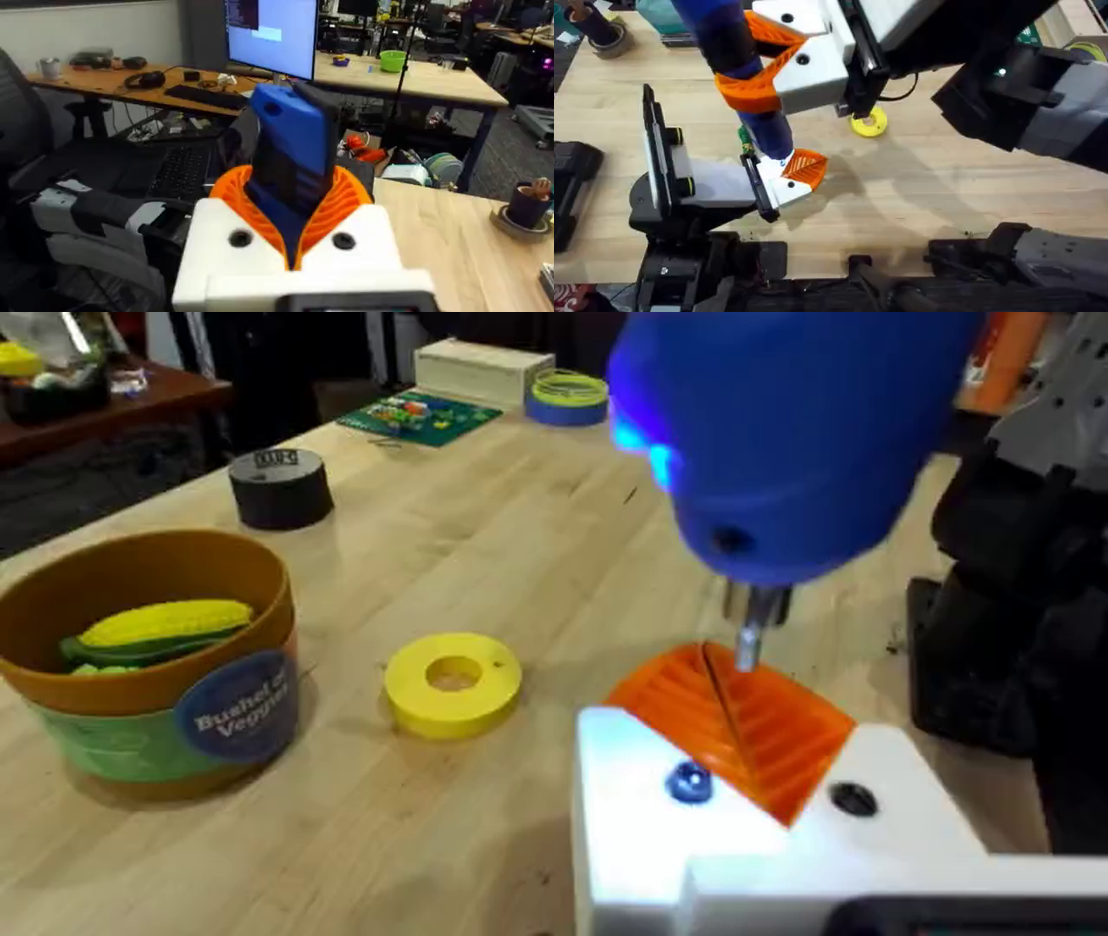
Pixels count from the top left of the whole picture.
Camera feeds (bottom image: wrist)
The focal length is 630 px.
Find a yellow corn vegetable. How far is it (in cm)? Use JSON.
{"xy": [159, 631], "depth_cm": 34.4}
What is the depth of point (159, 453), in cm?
300.0
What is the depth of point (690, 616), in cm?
50.7
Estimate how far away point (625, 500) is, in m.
0.675
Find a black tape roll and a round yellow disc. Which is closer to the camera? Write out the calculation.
Black tape roll: at (283, 489), depth ≈ 56.8 cm
Round yellow disc: at (453, 683), depth ≈ 42.3 cm
Comparison: 42.3 < 56.8
Answer: round yellow disc
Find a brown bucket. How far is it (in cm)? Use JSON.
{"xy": [172, 720], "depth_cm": 29.7}
